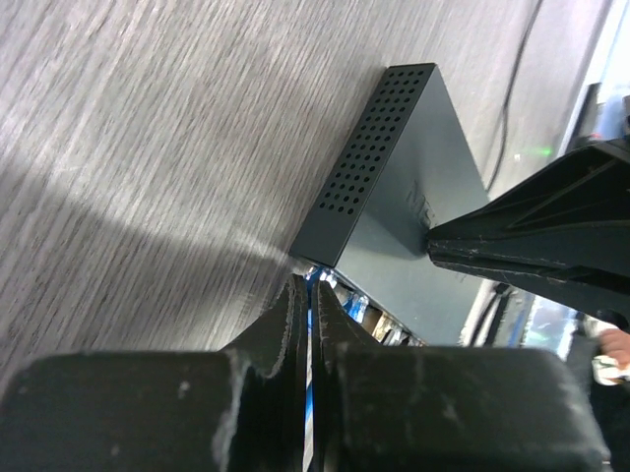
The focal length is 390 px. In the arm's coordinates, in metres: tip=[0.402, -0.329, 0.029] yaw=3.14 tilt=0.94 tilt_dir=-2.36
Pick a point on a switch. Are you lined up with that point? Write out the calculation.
Switch: pixel (394, 217)
Where the gripper would land if it went straight down: (282, 275)
Offset right in the picture ~ 0.042 m
Offset up in the picture ~ 0.022 m
Picture right, in the arm's axes = (cos(yaw), sin(yaw)) = (cos(3.14), sin(3.14)) = (-1.000, 0.002)
Picture up, in the arm's axes = (-sin(yaw), cos(yaw)) = (-0.002, -1.000)
Move = offset right * picture right + offset up * picture up = 0.042 * (-1.000, 0.002) + 0.022 * (-0.002, -1.000) = (-0.042, -0.022) m
Target = tip + move = (0.402, -0.329) + (-0.042, -0.022) = (0.360, -0.351) m
Distance to move = sqrt((-0.042)**2 + (-0.022)**2) = 0.047 m
Lined up (within 0.02 m)? 0.047 >= 0.02, so no
